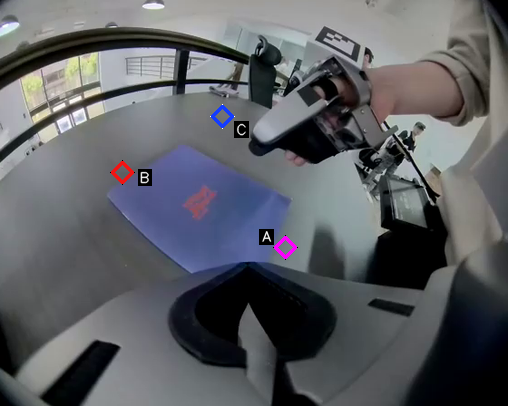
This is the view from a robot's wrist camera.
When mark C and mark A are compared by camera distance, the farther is mark C.
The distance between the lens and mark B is 0.16 metres.
